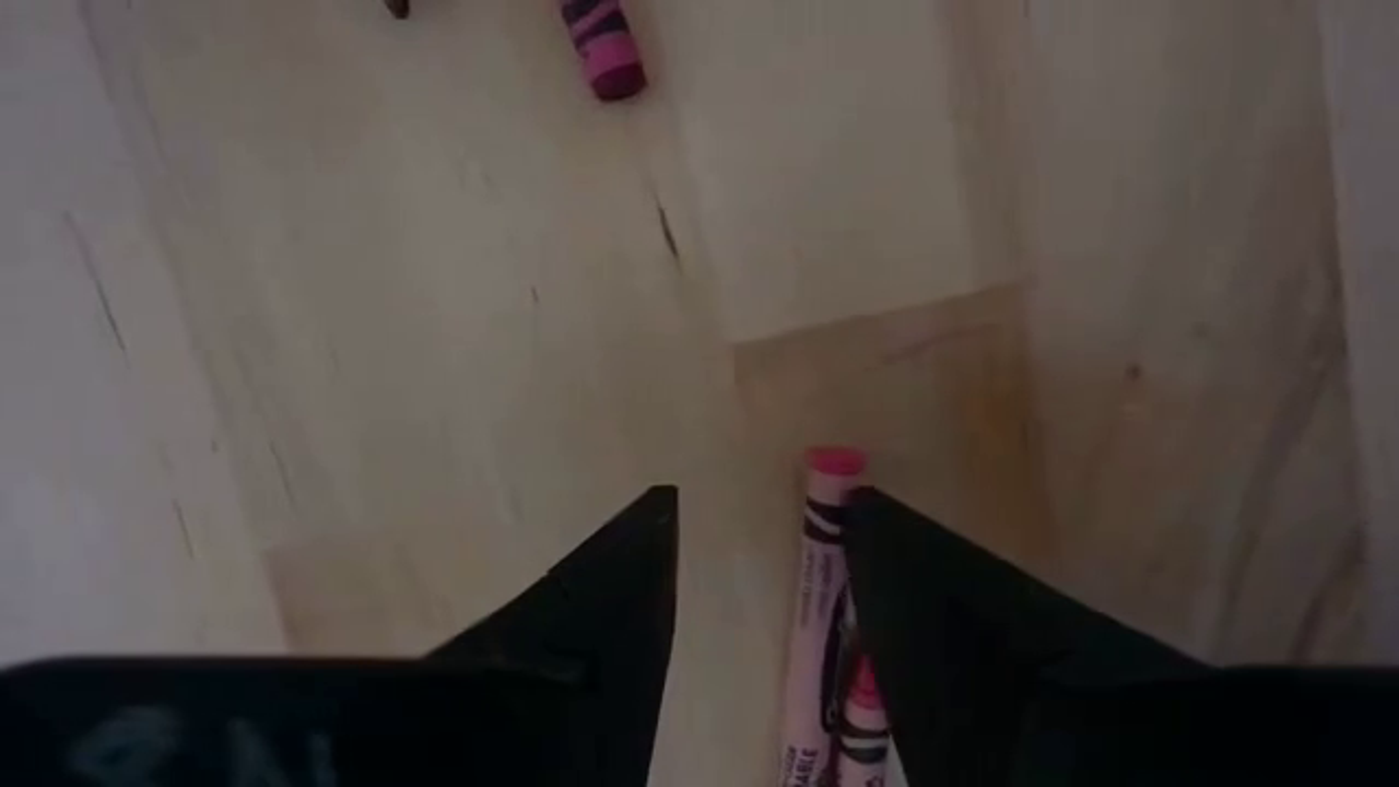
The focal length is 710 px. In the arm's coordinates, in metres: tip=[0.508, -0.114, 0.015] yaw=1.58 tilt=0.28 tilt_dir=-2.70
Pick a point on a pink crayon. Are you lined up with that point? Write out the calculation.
Pink crayon: pixel (833, 462)
Spot straight below the gripper: (772, 509)
Gap right in the image ≈ 0.010 m
Gap up in the image ≈ 0.009 m
Image right, in the arm's axes = (cos(yaw), sin(yaw)) = (cos(1.58), sin(1.58)) = (-0.009, 1.000)
Image up, in the arm's axes = (-sin(yaw), cos(yaw)) = (-1.000, -0.009)
Move = gap right × image right + gap up × image up = 0.010 × (-0.009, 1.000) + 0.009 × (-1.000, -0.009) = (-0.009, 0.010) m
Goal = tip + move = (0.508, -0.114) + (-0.009, 0.010) = (0.499, -0.104) m
Length of the move = √((-0.009)² + 0.010²) = 0.013 m
Lined up (within 0.02 m)? 0.013 < 0.02, so yes
